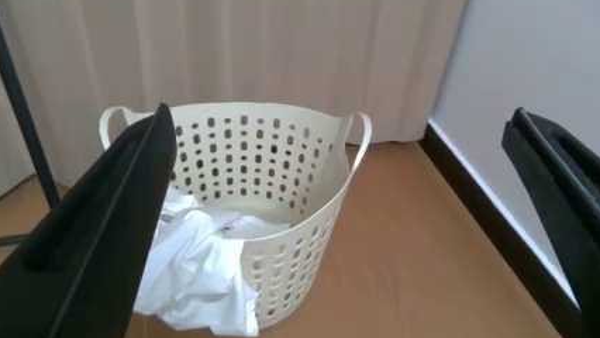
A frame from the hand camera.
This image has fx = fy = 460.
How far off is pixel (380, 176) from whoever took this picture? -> 50.6 inches
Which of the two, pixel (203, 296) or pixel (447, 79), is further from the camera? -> pixel (447, 79)
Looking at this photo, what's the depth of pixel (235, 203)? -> 43.2 inches
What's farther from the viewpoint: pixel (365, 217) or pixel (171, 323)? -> pixel (365, 217)
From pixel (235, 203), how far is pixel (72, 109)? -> 16.6 inches
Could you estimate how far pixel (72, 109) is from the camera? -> 39.9 inches
